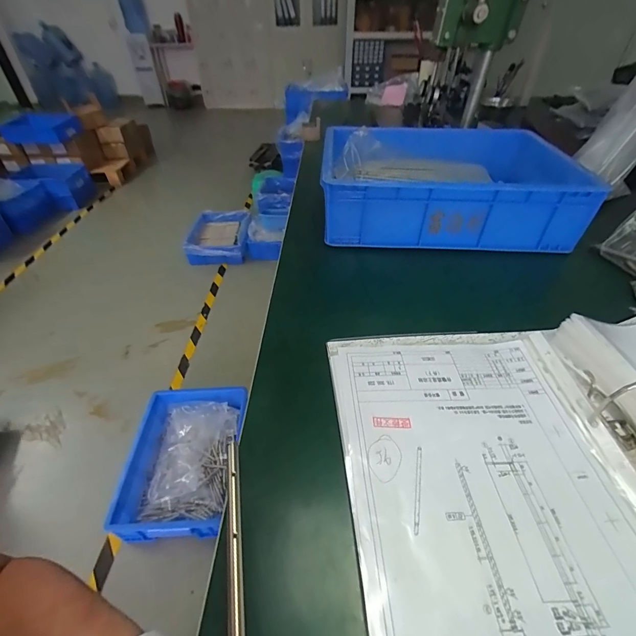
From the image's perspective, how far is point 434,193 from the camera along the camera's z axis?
49.7cm

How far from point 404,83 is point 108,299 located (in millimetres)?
1539

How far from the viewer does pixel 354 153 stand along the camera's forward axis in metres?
0.656

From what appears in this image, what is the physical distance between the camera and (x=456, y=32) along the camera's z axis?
2.548 feet

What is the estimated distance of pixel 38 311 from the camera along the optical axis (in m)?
1.468

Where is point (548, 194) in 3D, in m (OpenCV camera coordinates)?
(0.325, -0.174, 0.488)

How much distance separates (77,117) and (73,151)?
0.578ft

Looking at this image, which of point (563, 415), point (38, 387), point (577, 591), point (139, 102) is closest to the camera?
point (577, 591)

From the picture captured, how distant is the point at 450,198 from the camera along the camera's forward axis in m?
0.504

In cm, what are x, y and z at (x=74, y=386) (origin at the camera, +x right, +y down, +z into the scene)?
(-81.1, 22.9, 115.8)

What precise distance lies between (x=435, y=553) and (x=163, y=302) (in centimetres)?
179.3

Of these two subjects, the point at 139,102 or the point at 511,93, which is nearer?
the point at 511,93

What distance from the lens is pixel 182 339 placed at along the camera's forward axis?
1.344 meters

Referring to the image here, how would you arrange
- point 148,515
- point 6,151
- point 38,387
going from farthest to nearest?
point 6,151 → point 38,387 → point 148,515

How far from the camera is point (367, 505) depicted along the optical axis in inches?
10.60

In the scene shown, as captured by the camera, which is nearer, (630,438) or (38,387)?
(630,438)

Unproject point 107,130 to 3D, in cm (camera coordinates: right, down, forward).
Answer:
(-105.0, -93.8, 173.2)

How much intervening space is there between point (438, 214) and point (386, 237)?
3.25 inches

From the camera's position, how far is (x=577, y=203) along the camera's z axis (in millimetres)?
492

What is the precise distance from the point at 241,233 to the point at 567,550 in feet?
5.641

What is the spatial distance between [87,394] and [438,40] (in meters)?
1.417

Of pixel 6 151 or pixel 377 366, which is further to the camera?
pixel 6 151

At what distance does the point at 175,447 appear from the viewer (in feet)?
3.156
